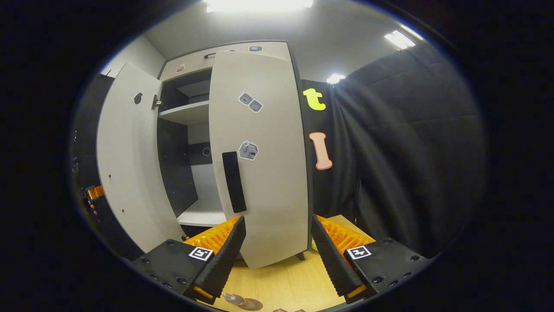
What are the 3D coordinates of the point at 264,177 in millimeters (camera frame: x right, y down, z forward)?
(-34, 54, 351)

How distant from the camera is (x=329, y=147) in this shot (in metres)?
1.065

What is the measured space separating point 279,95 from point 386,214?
3.545 feet

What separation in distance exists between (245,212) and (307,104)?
108.5 cm

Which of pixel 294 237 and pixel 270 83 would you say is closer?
pixel 270 83

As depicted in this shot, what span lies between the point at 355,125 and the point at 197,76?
1.154m

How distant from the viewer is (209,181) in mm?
662

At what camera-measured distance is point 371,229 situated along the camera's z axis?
2.611 feet

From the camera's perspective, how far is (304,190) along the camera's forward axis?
41.6cm

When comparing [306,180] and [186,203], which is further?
[186,203]

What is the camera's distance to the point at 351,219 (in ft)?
3.349

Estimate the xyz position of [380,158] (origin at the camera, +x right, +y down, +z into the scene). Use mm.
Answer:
(743, -1, 805)

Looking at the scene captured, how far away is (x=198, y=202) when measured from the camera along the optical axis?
1.978 feet

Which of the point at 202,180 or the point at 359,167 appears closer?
the point at 202,180

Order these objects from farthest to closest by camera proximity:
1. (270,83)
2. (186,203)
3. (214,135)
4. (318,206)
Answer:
(318,206)
(186,203)
(270,83)
(214,135)

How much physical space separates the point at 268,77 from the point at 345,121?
39.80 inches

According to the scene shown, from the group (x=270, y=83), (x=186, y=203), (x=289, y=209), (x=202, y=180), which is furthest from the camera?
(x=202, y=180)

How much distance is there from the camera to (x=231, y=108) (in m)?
0.296

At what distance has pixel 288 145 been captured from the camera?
37.9cm

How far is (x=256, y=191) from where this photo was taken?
0.343 meters

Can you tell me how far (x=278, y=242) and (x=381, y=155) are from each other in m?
0.912

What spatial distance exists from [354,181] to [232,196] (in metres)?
1.074

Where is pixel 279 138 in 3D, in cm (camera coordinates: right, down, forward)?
(0.5, -6.3, 36.4)
